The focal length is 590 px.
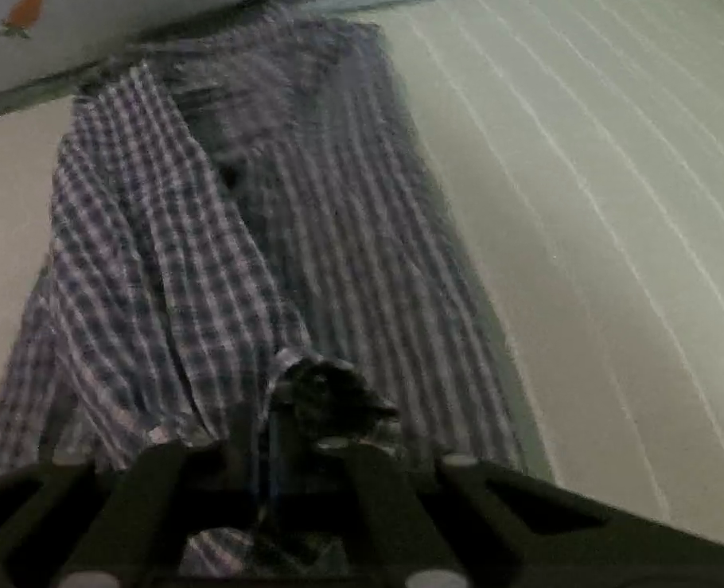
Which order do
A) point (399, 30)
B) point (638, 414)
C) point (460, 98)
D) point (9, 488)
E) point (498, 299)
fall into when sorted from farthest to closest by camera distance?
point (399, 30) → point (460, 98) → point (498, 299) → point (638, 414) → point (9, 488)

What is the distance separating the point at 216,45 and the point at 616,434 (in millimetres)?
430

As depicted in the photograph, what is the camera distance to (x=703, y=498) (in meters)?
0.204

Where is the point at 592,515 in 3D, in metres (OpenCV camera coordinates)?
(0.033, 0.031, 0.076)

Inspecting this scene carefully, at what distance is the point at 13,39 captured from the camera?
0.465 metres

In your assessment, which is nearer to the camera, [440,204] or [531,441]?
[531,441]

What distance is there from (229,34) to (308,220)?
27.2cm

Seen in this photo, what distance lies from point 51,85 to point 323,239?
0.422m

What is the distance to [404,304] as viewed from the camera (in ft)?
0.880

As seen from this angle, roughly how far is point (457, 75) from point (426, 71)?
2.6 centimetres

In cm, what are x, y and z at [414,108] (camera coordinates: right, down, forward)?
(3.9, -13.0, 40.6)

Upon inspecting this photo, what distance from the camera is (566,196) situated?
0.329 metres

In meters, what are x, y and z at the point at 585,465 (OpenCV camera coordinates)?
(0.093, 0.069, 0.224)

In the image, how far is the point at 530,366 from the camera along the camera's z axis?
0.850 ft

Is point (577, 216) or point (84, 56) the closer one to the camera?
point (577, 216)

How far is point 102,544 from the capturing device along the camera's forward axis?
61 mm

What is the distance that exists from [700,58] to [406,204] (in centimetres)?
31.9

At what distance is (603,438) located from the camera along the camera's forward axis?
0.758 feet

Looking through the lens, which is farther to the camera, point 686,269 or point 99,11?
point 99,11

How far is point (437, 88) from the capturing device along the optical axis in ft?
1.384

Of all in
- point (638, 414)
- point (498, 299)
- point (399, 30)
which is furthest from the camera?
point (399, 30)

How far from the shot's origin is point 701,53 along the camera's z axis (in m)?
0.416

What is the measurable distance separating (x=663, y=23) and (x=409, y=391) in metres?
0.439
